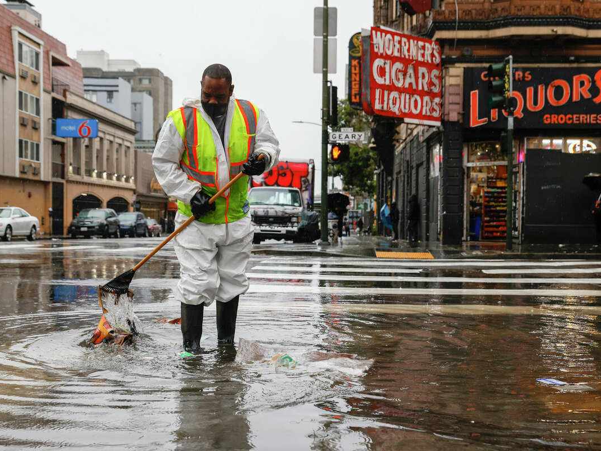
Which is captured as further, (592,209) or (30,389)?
(592,209)

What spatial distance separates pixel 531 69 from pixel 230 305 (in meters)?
16.7

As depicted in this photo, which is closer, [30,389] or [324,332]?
[30,389]

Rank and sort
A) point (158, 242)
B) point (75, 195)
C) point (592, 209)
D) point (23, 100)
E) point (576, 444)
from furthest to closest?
1. point (75, 195)
2. point (23, 100)
3. point (158, 242)
4. point (592, 209)
5. point (576, 444)

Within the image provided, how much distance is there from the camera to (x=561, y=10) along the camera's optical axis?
18.6 m

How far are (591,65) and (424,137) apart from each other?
17.4 ft

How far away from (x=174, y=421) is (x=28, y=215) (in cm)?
3020

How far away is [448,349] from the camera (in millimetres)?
4598

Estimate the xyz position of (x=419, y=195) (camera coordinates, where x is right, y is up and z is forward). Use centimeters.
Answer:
(430, 109, 2467)

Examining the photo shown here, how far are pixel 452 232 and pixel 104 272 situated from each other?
11682 millimetres

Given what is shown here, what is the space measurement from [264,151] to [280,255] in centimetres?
996

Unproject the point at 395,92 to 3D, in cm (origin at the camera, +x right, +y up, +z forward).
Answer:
(263, 369, 1897)

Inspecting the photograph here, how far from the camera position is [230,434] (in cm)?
272

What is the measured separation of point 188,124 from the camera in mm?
4313

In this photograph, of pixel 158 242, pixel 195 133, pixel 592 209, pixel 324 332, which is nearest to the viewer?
pixel 195 133

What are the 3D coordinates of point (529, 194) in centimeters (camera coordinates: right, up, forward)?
(650, 89, 1930)

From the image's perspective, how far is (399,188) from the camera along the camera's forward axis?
30917mm

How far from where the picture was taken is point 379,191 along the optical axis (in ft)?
141

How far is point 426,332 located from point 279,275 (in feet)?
15.3

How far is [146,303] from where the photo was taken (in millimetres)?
6980

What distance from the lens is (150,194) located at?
6843 centimetres

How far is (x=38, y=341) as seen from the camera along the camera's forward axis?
15.8ft

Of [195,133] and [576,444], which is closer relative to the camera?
[576,444]
